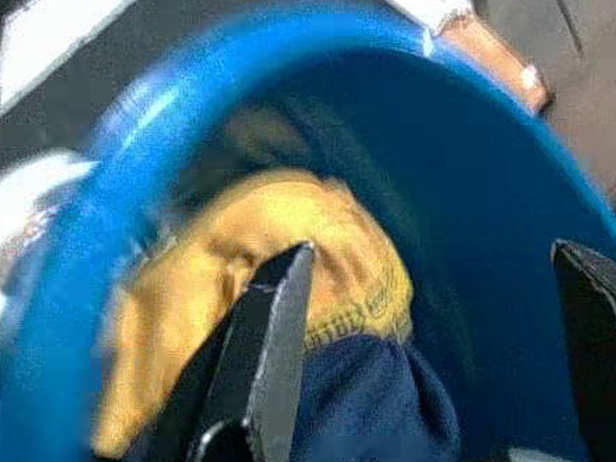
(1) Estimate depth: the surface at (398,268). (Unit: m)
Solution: Depth: 0.30 m.
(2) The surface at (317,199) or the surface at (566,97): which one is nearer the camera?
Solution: The surface at (317,199) is nearer the lens.
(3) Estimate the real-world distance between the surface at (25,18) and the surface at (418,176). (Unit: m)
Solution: approx 0.74 m
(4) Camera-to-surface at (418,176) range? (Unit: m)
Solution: Roughly 0.29 m.
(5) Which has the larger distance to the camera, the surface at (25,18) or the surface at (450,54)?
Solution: The more distant is the surface at (25,18).
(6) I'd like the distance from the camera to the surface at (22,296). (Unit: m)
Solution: About 0.11 m from the camera.
